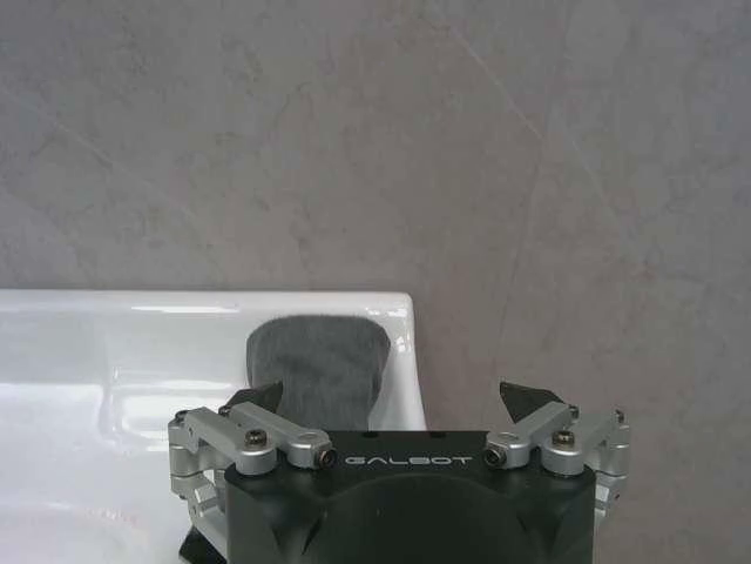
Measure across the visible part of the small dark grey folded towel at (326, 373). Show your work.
Physical size ≈ 8.3 cm
Opposite edges: (247, 373), (383, 373)
Apparent size = 383 - 247 = 136 px
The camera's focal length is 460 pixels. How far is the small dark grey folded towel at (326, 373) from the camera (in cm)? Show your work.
Depth = focal length × physical size / apparent size = 460 × 8.3 / 136 = 28.1 cm
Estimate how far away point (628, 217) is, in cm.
31.5
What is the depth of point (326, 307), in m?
0.32
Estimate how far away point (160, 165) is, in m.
0.28
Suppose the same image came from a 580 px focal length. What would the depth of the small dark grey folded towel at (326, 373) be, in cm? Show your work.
Depth = focal length × physical size / apparent size = 580 × 8.3 / 136 = 35.4 cm
